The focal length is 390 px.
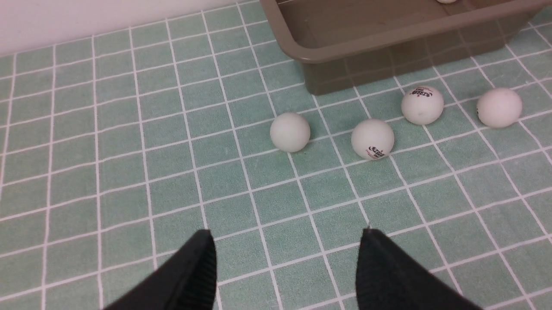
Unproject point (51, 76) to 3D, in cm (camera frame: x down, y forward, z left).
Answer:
(-10.1, 47.3, 27.3)

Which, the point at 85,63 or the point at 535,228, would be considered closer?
the point at 535,228

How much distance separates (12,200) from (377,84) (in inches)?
15.71

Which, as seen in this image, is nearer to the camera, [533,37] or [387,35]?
[387,35]

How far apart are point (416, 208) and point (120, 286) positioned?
0.892 feet

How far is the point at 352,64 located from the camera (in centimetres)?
38.2

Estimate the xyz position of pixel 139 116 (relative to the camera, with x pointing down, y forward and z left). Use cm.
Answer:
(-4.8, 43.3, 15.4)

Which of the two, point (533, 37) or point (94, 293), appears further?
point (533, 37)

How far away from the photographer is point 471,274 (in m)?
0.327

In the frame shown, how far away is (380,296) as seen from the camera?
0.315ft

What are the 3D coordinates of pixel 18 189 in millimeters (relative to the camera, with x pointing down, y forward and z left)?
(30, 391, 259)

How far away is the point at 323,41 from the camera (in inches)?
19.01

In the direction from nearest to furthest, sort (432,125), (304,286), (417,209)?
(304,286) → (417,209) → (432,125)

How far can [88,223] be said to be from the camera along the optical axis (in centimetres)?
36.7

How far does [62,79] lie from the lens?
47.0 cm

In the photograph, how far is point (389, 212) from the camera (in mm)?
359

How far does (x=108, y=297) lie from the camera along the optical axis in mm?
330

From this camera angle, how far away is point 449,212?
1.172 ft

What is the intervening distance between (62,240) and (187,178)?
12.4cm

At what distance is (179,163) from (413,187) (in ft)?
0.763

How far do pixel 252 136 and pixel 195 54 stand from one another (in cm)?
14.7

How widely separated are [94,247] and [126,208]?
4.3 centimetres

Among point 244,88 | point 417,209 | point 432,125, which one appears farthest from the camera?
point 244,88
